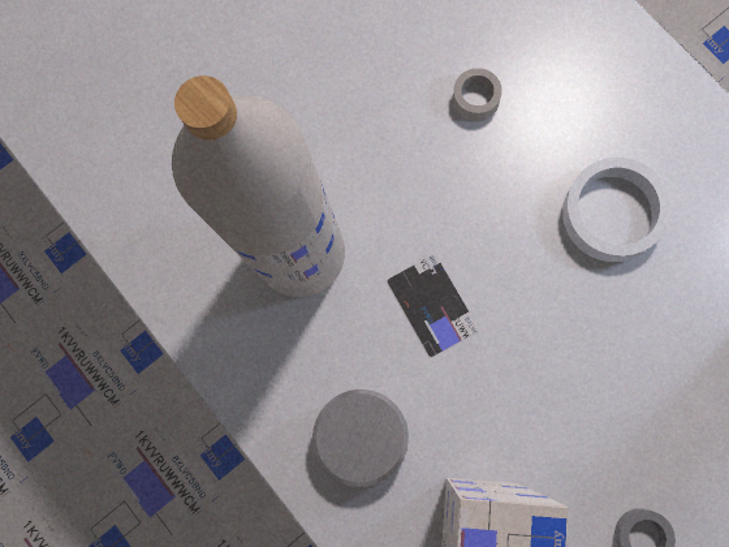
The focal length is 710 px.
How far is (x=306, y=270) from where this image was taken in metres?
0.599

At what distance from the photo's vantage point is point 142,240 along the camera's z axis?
2.325 feet

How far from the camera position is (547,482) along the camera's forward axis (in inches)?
24.58

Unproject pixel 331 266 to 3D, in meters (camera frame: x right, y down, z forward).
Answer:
(-0.030, -0.006, 0.642)

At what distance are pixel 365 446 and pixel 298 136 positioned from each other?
284 millimetres

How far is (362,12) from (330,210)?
276 mm

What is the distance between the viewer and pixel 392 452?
0.608 m

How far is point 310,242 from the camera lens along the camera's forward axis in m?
0.549

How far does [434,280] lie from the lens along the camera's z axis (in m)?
0.675

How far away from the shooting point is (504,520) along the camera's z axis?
0.404 meters

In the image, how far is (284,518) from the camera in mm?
1309

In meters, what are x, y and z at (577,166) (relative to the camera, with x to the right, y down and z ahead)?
(0.209, -0.105, 0.691)

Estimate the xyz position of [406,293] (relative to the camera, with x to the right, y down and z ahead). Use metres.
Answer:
(0.041, 0.019, 0.674)

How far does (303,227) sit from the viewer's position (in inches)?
20.24

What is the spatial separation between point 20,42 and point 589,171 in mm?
594
